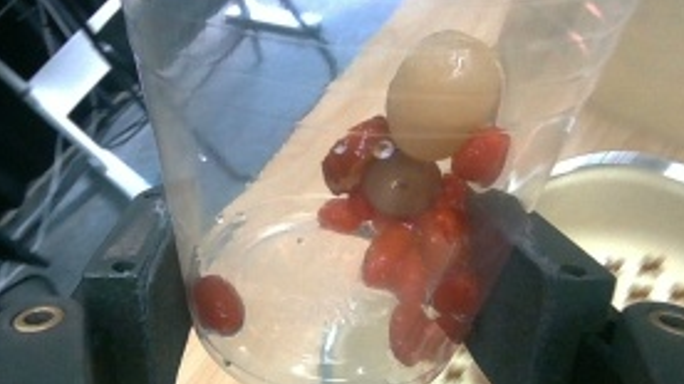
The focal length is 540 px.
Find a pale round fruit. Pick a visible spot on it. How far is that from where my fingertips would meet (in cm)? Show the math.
Where the fingertips would meet: pixel (321, 237), depth ≈ 11.2 cm
Pale round fruit: pixel (444, 95), depth ≈ 6.2 cm
Ahead = object depth - fingertip depth = 6.2 - 11.2 = -5.0 cm
Right of the fingertips ≈ 0.9 cm
Down from the fingertips ≈ -1.9 cm
Straight-line distance = √(ahead² + right² + down²) = √((-5.0)² + 0.9² + (-1.9)²) = 5.4 cm
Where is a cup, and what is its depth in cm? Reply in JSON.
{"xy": [343, 157], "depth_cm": 6.8}
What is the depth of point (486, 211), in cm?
7.3
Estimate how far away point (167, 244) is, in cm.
8.5
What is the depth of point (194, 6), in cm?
6.0
